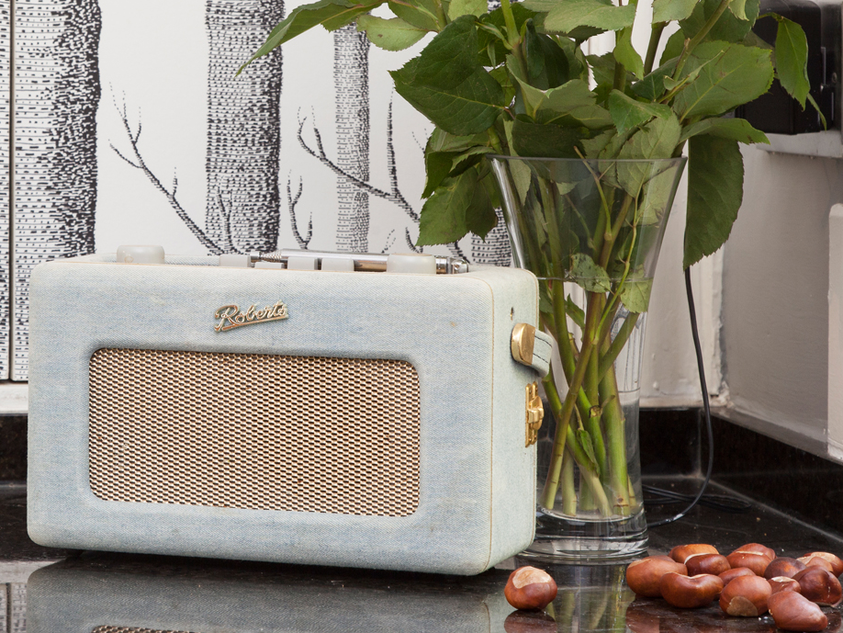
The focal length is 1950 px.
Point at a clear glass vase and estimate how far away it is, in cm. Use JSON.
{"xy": [590, 339], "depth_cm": 99.1}
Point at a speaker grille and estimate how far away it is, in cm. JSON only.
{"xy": [255, 431], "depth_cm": 96.1}
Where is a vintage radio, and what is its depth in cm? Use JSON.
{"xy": [285, 406], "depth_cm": 95.6}
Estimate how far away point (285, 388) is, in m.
0.955
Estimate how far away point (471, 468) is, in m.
0.928
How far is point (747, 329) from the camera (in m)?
1.163
